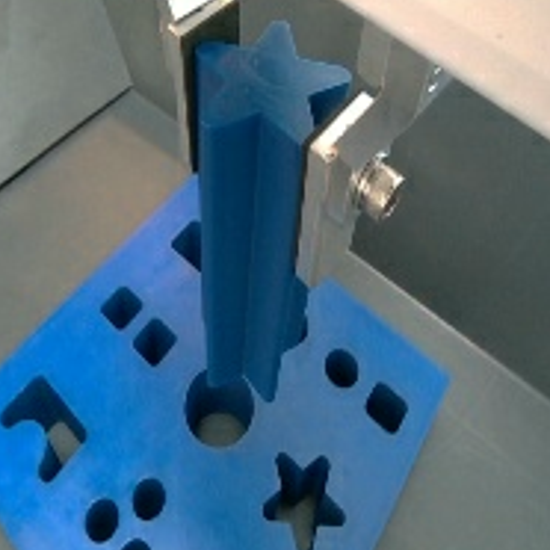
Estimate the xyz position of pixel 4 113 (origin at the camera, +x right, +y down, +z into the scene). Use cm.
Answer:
(-26.2, -11.8, 42.8)

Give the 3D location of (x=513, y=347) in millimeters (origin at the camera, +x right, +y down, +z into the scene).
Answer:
(184, 42, 370)

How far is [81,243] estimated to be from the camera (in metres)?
0.401

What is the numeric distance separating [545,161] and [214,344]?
0.264 m

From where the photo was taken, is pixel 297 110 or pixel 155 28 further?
pixel 155 28

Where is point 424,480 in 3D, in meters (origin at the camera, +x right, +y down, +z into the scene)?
(0.104, 0.108, 0.327)

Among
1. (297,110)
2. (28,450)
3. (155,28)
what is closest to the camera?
(297,110)

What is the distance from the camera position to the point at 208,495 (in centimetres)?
25.7

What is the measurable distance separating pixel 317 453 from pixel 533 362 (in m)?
0.196

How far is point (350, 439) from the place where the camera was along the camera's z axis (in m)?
0.283

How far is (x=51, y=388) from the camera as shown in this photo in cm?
28.0

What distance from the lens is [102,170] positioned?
449 mm

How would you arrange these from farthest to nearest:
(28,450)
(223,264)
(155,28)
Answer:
1. (155,28)
2. (28,450)
3. (223,264)

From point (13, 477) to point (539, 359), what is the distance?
0.368 metres

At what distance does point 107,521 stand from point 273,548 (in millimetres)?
98

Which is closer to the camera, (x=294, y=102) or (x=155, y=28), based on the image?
(x=294, y=102)

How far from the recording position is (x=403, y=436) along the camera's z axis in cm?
28.7

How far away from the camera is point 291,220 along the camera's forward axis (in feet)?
0.398

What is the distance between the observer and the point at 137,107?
1.643 ft

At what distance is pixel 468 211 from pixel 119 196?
304mm

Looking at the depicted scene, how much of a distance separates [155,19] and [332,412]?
35.2 cm

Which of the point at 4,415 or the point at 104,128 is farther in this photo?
the point at 104,128

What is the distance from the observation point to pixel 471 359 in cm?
38.0
